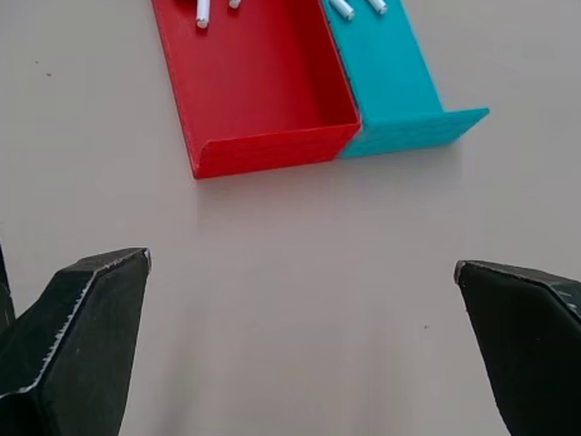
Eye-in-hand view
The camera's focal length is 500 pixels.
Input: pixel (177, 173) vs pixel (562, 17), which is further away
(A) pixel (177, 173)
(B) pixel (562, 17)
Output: (B)
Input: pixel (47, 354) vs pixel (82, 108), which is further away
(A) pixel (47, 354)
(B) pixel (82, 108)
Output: (B)
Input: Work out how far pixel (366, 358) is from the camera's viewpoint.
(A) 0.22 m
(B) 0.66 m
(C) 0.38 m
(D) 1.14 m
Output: (A)
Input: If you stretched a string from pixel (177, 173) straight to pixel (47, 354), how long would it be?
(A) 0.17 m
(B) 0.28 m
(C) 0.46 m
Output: (A)
